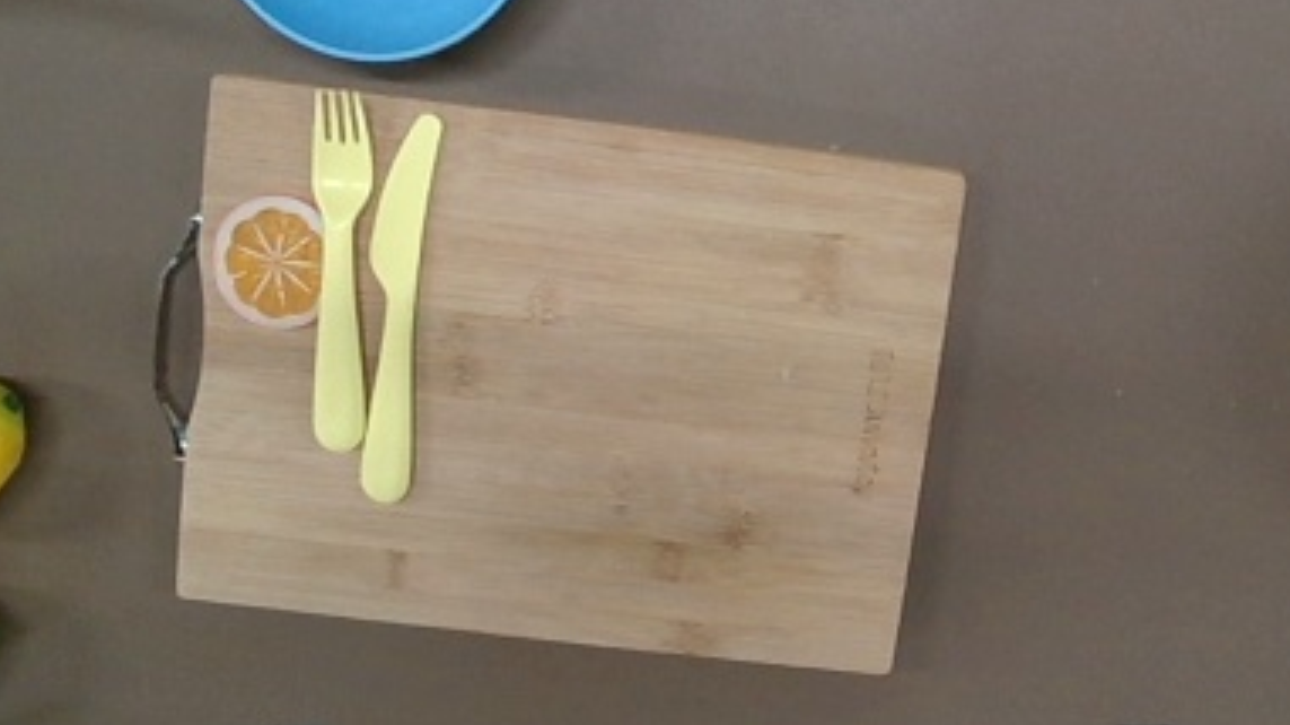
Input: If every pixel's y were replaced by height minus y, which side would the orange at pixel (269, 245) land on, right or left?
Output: left
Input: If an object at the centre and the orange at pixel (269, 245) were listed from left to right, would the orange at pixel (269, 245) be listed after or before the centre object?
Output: before
